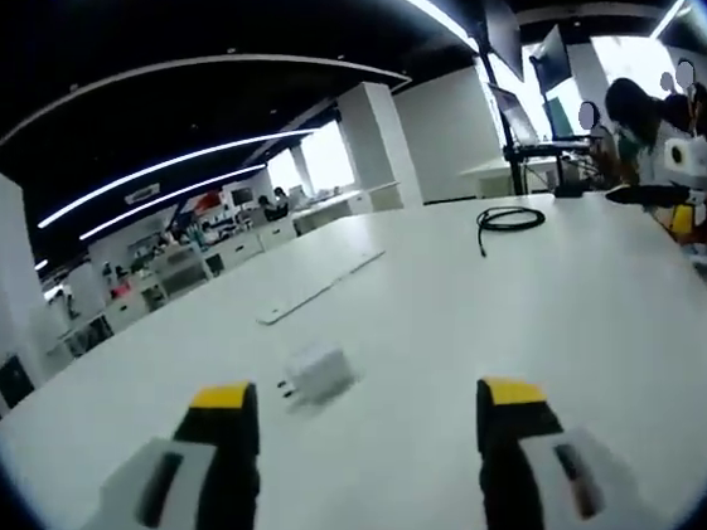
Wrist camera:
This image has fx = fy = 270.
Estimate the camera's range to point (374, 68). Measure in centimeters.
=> 339.8 centimeters
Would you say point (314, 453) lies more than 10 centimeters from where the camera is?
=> yes
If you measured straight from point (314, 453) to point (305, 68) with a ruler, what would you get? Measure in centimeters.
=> 407.9 centimeters
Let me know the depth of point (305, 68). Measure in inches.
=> 115.9 inches
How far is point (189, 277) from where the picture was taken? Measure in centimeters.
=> 172.4 centimeters
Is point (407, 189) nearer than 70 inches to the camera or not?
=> no
